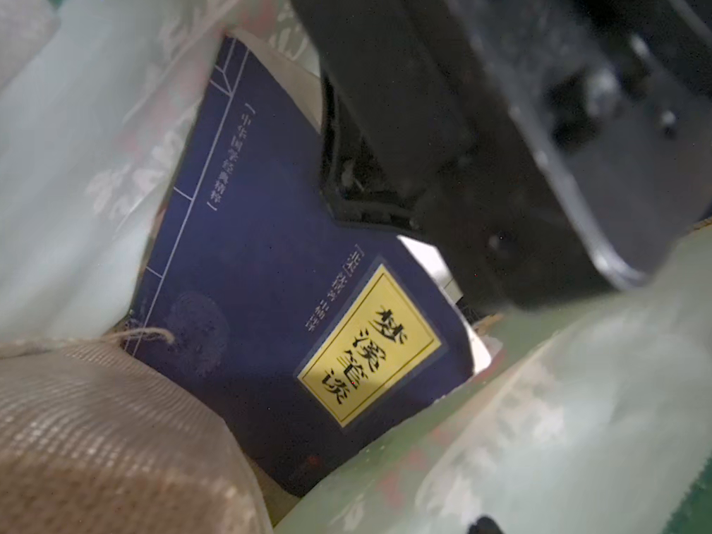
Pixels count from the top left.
In this image, the depth of the navy book at [292, 312] is roughly 0.187 m.
In this image, the depth of the point at [367, 268] is roughly 0.170 m.
In this image, the depth of the point at [174, 302] is roughly 0.204 m.
In this image, the depth of the point at [244, 77] is roughly 0.165 m.
In this image, the depth of the point at [576, 59] is roughly 0.056 m.
